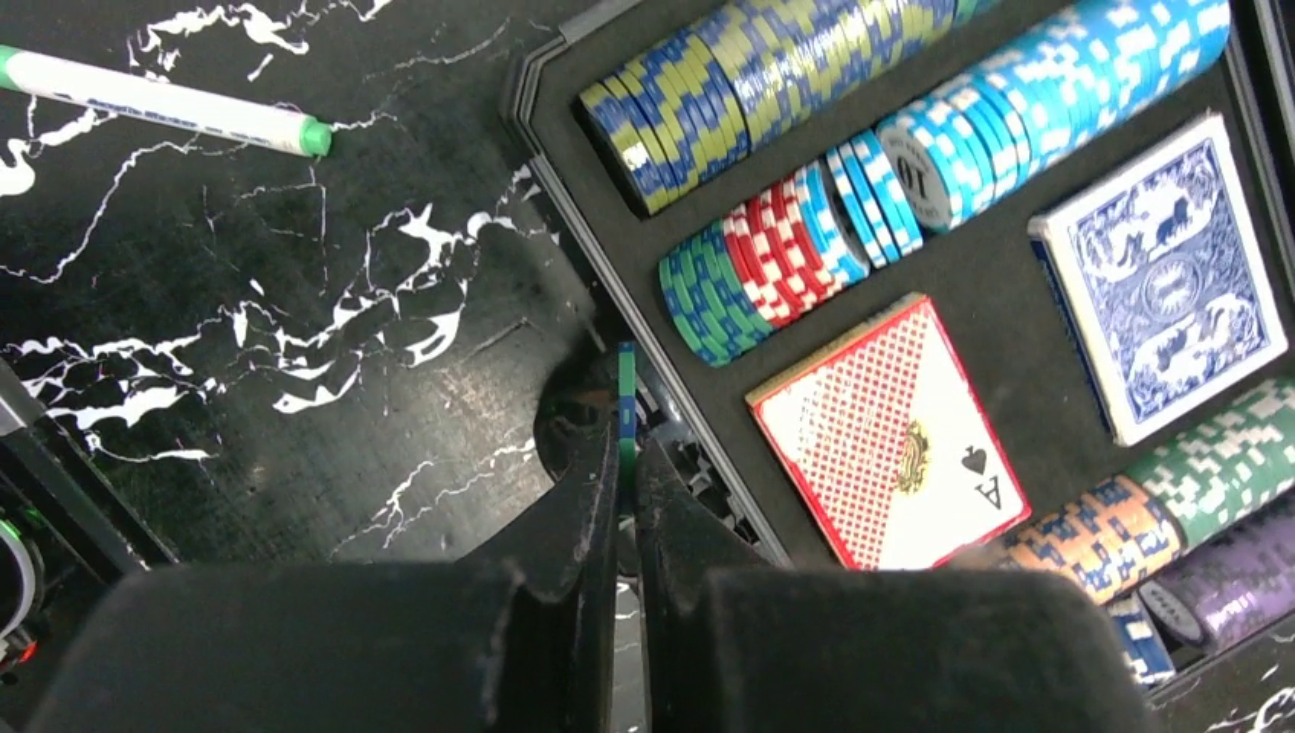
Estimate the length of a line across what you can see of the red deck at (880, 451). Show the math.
Real span ≈ 6.6 cm
Edges: (799, 492), (979, 402)
Apparent span = √((979 − 799)² + (492 − 402)²) = 201 px
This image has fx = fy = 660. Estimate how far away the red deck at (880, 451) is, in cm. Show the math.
Distance = focal length × real span ÷ apparent span = 660 × 6.6 ÷ 201 = 21.7 cm
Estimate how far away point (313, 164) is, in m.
0.228
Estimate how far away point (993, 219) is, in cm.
20.8
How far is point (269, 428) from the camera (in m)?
0.250
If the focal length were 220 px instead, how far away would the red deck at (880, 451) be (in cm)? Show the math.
Distance = focal length × real span ÷ apparent span = 220 × 6.6 ÷ 201 = 7.2 cm
